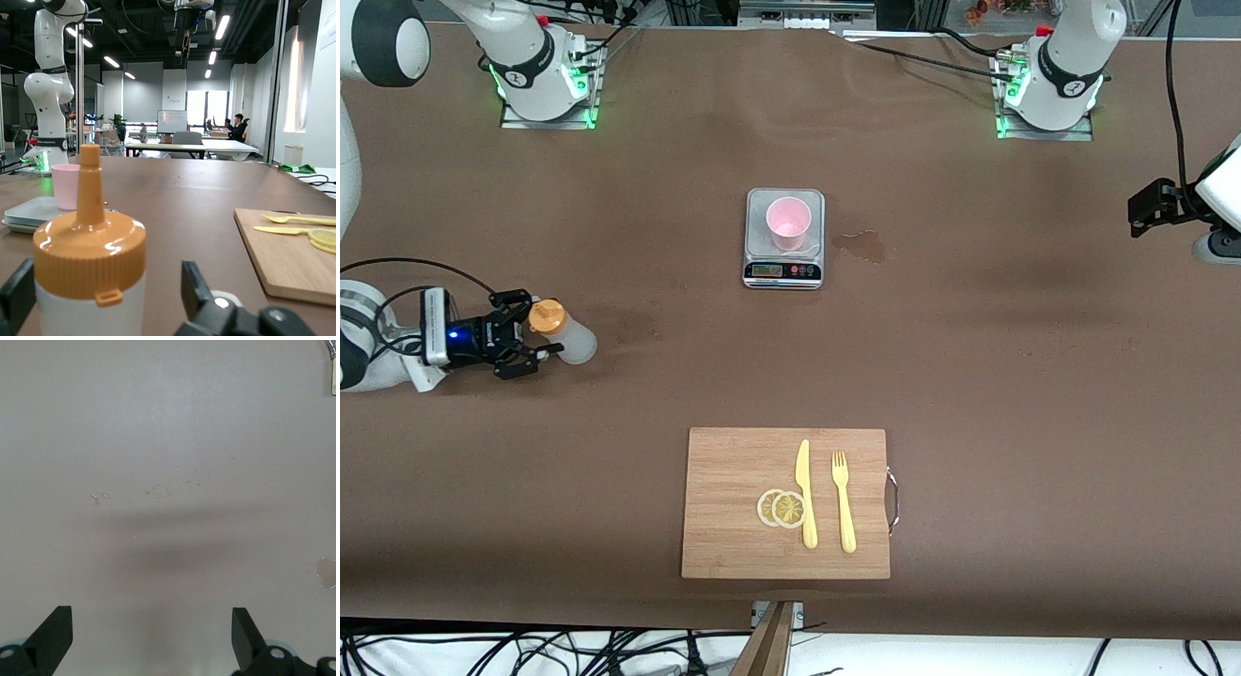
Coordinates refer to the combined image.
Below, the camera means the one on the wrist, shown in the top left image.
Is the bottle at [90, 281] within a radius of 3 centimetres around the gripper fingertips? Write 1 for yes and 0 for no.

0

